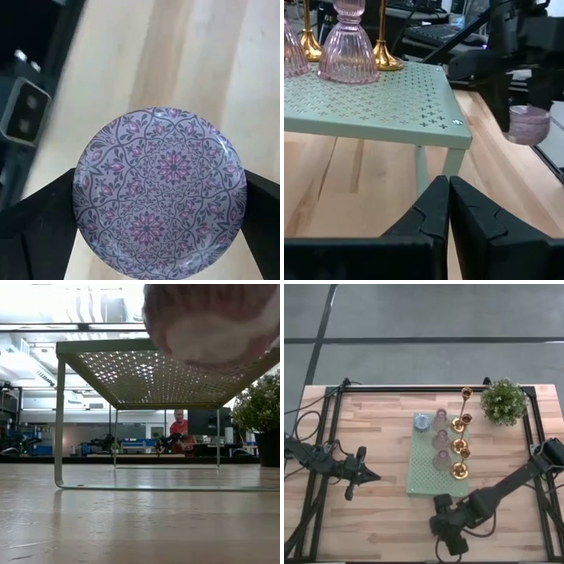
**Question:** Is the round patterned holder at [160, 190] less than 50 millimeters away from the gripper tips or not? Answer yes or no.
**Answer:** Yes

